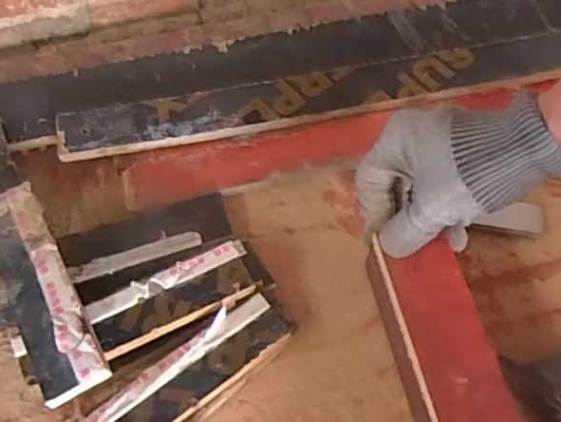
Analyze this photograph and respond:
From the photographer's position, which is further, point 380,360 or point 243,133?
point 243,133

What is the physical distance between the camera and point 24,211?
43.3 centimetres

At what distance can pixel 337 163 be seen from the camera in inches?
20.27

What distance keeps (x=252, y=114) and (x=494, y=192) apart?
0.231 metres

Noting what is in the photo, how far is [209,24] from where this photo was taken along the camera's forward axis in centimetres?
61.2

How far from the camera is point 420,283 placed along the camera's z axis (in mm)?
398

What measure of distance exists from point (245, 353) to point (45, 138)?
0.264 meters

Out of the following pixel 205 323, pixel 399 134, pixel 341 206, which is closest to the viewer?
pixel 399 134

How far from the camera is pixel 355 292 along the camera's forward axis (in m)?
0.465

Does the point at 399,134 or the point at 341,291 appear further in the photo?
the point at 341,291

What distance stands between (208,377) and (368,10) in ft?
1.341

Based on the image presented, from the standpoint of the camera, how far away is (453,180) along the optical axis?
1.170 ft

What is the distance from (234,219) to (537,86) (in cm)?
30.2

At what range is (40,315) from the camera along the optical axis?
396 millimetres

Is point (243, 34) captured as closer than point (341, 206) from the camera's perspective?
No

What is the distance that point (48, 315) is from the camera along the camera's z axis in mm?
393

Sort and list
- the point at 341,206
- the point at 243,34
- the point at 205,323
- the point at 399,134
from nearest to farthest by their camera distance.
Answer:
the point at 399,134 → the point at 205,323 → the point at 341,206 → the point at 243,34

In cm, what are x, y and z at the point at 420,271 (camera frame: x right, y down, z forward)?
(9.3, 4.0, 40.2)

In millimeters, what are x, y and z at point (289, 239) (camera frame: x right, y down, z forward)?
(8, 23, 482)

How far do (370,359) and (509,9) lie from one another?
0.381 metres

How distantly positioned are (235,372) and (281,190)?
6.34 inches

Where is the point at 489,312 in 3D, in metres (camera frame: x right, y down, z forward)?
(0.159, 0.077, 0.458)

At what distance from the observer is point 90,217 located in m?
0.495
